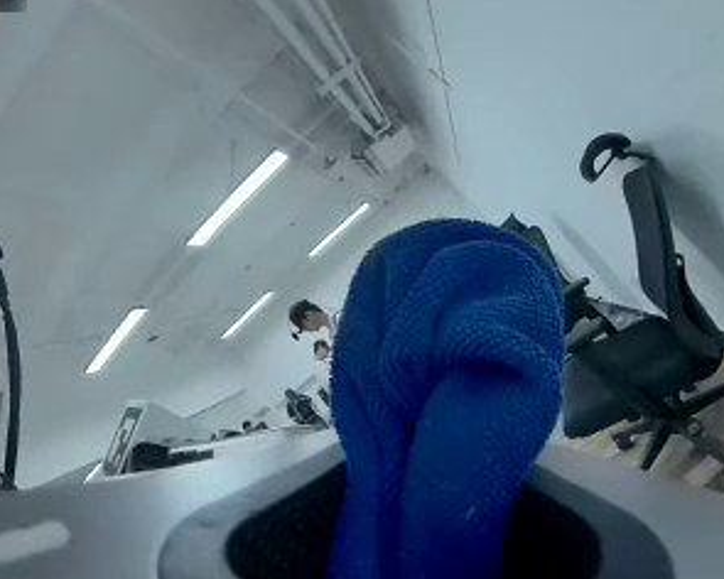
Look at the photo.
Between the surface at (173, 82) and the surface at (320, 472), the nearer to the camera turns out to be the surface at (320, 472).
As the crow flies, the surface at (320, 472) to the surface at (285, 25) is 8.1 feet.
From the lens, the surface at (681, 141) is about 2.6 feet away.
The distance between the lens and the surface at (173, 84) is 8.6 feet.
